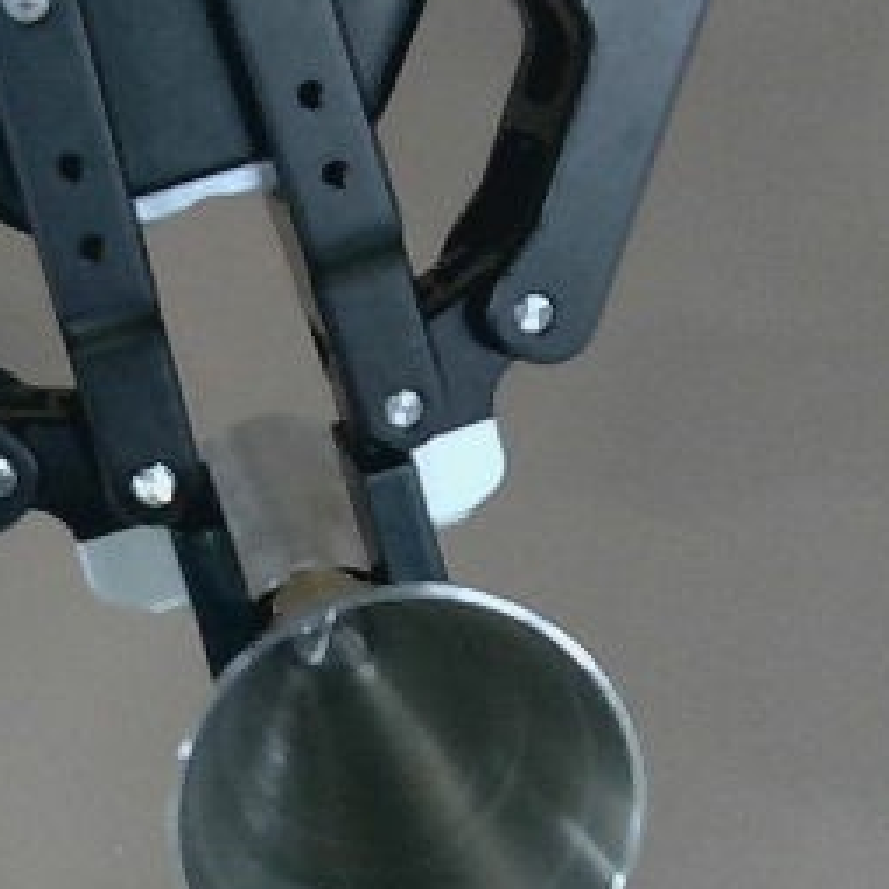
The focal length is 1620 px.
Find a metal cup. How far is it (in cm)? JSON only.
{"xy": [414, 768], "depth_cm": 19.9}
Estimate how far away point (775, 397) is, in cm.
35.6
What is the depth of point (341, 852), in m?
0.191
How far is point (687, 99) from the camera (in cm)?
36.0
